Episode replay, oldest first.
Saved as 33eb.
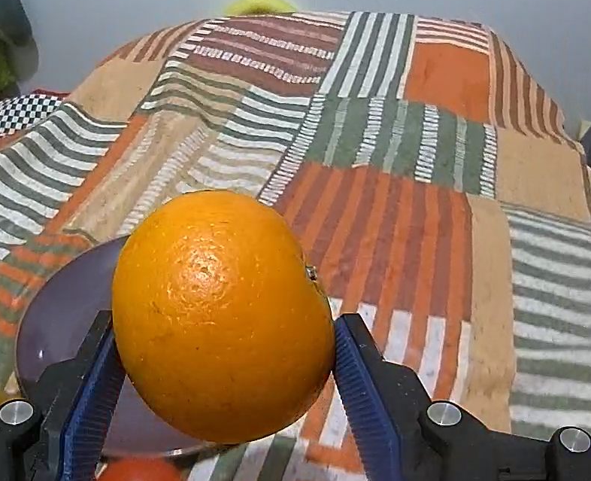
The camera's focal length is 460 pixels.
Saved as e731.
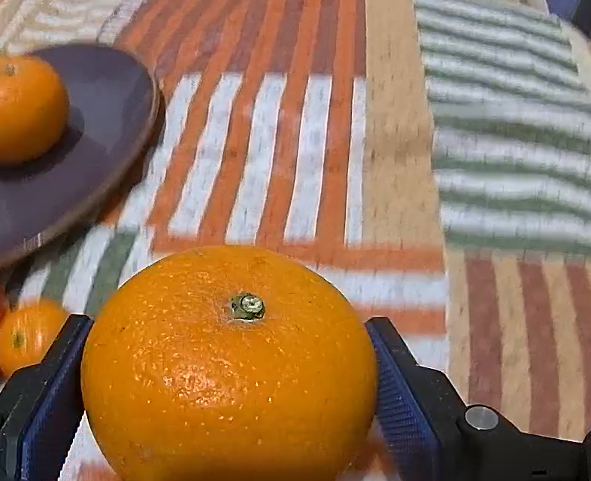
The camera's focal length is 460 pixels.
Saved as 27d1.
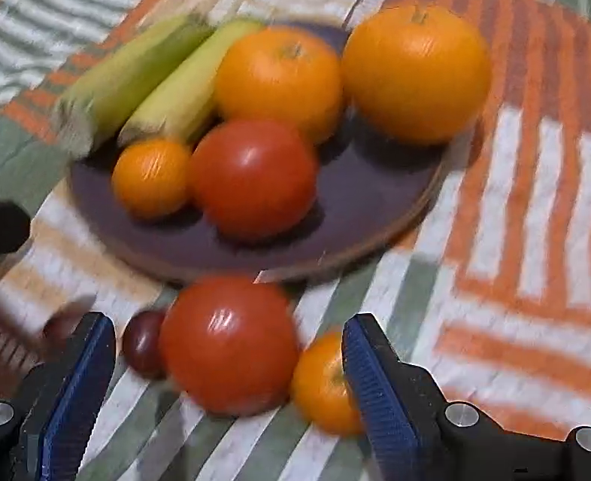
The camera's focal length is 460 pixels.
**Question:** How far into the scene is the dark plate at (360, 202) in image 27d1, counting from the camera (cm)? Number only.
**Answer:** 19.8

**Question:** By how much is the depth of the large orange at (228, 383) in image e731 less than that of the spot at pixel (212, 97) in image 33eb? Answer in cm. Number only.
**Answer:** 43.6

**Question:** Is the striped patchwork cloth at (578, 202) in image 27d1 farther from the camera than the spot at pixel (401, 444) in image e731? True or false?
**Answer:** True

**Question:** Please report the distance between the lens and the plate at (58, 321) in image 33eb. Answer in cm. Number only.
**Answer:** 28.6

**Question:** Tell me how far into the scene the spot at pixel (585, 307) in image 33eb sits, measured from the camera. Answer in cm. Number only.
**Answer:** 31.1

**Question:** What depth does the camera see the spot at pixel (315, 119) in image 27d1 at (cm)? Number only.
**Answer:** 19.8

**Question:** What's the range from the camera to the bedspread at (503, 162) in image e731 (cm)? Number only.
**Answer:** 21.1

